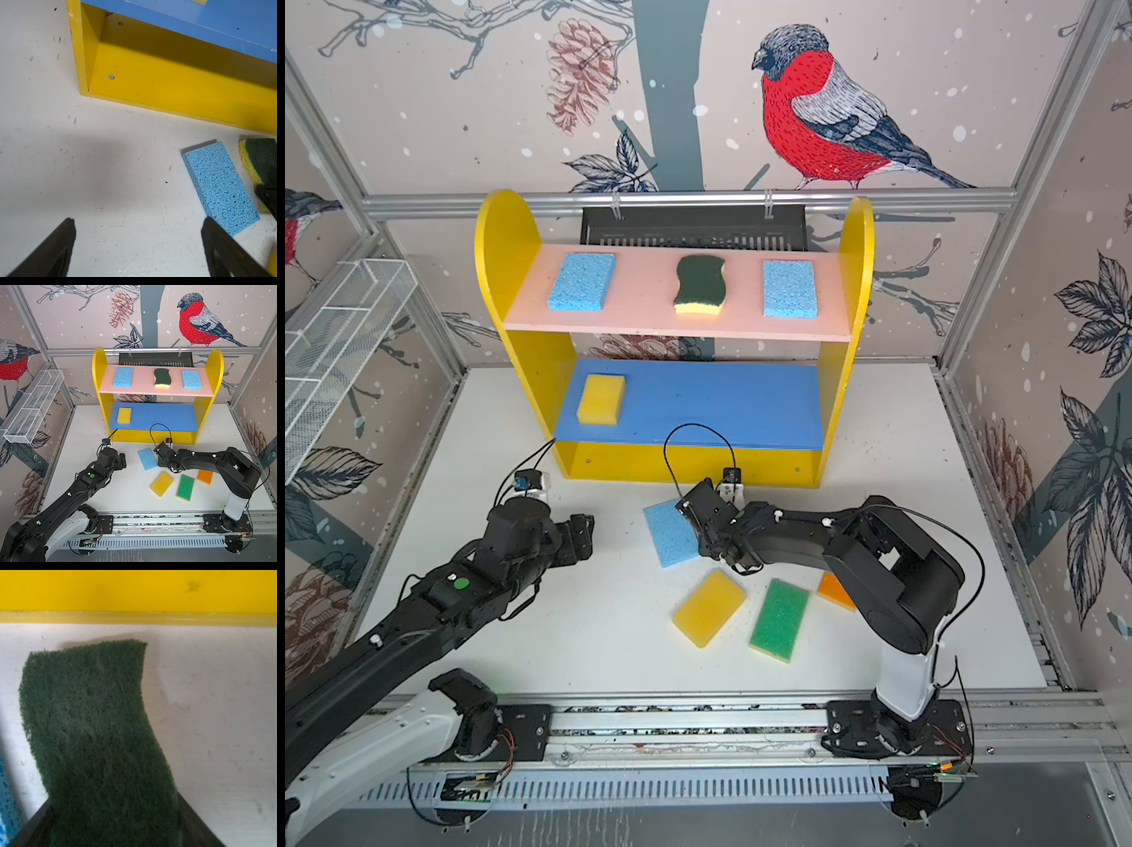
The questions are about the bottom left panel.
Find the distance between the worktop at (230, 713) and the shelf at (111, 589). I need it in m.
0.107
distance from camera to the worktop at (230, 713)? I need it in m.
0.111
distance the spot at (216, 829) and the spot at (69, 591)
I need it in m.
0.166
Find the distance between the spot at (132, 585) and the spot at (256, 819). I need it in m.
0.155
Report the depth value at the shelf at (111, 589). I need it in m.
0.096
